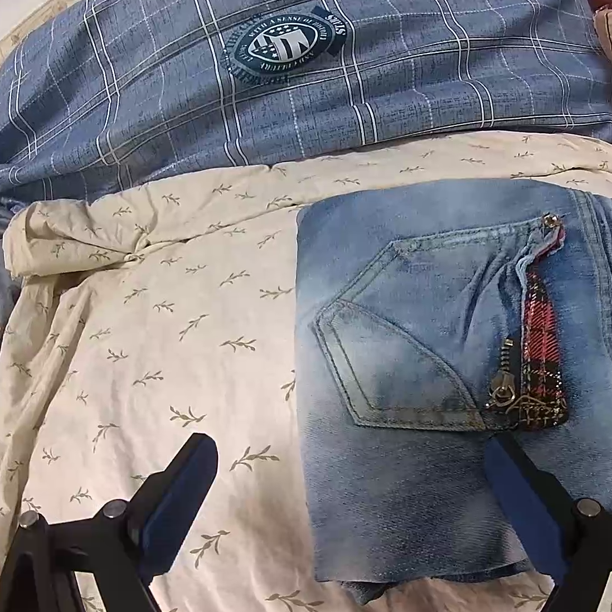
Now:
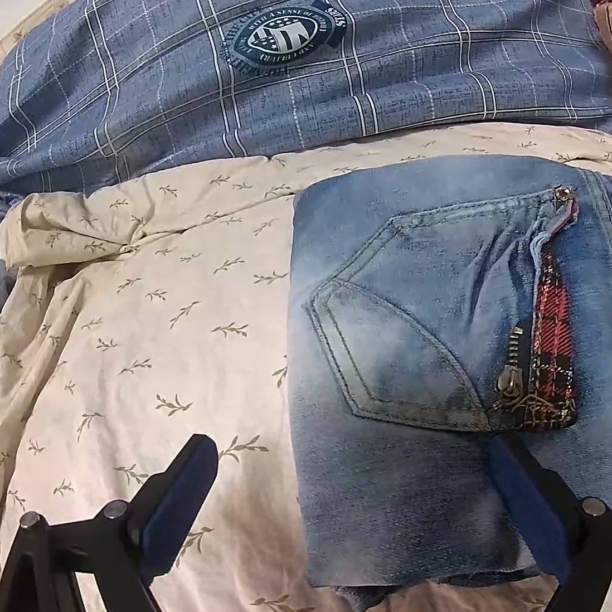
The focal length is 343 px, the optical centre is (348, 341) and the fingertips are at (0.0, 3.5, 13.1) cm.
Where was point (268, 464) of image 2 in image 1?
[279, 472]
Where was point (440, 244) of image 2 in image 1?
[437, 268]
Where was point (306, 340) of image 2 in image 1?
[312, 359]
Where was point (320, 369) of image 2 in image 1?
[326, 385]
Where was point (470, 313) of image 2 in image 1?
[464, 332]
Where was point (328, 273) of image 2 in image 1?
[331, 294]
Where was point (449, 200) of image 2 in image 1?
[446, 227]
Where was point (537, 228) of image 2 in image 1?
[525, 252]
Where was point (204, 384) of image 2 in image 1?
[215, 397]
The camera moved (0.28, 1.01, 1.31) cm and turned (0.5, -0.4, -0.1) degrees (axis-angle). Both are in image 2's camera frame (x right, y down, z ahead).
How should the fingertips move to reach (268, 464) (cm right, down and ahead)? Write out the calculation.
Match in image 1: (279, 472)
Lens distortion: small
Corrected for the turn = (279, 472) rotated by (-0.5, 0.4, 0.1) degrees = (281, 475)
Parallax in x = 281 - 268 = 13 px
Pixels from centre = 281 - 348 = -67 px
Depth = (focal length * move right - pixels from centre * move ahead) / parallax = (343 * 0.28 - (-67) * 1.31) / 13 = (96.04 - (-87.77)) / 13 = 183.81 / 13 = 14.1 cm
Right of the camera ~ -3.5 cm
Down from the camera ~ 5.4 cm
Offset = (right, down, depth) - fingertips = (-3.5, 5.4, 14.1) - (0.0, 3.5, 13.1) = (-3.5, 1.9, 1.0) cm
Is that point where the fingertips would close? no
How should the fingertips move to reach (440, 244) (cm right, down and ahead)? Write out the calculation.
Match in image 1: (437, 268)
Lens distortion: too large to triangulate
Depth ~ 15.0 cm
Right of the camera ~ 4.2 cm
Down from the camera ~ -4.5 cm
Offset = (right, down, depth) - fingertips = (4.2, -4.5, 15.0) - (0.0, 3.5, 13.1) = (4.2, -8.0, 1.9) cm
Is that point where the fingertips would close? no
